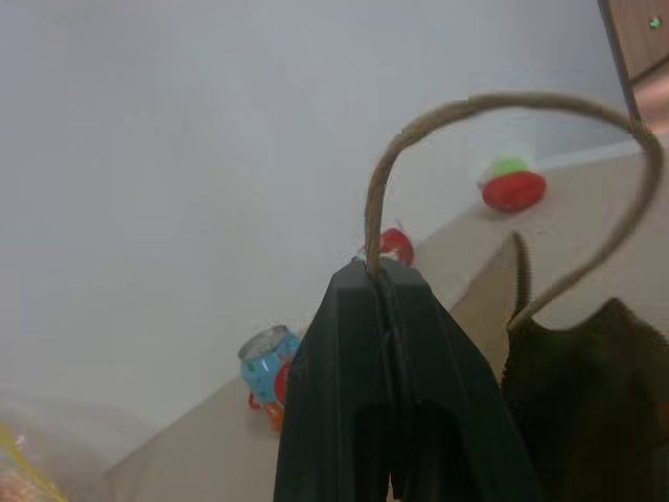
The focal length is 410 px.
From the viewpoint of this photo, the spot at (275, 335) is 395 mm away.
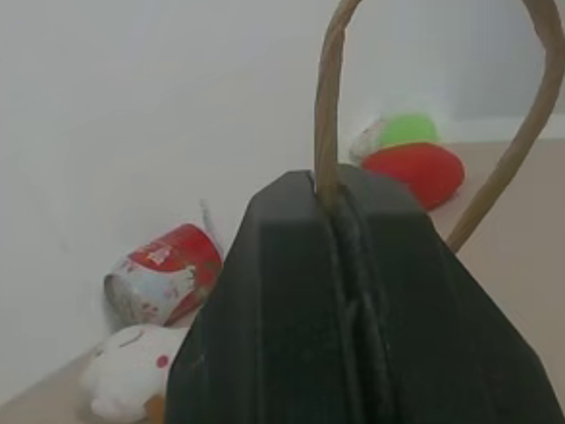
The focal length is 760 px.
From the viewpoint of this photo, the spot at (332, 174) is 87 mm away.
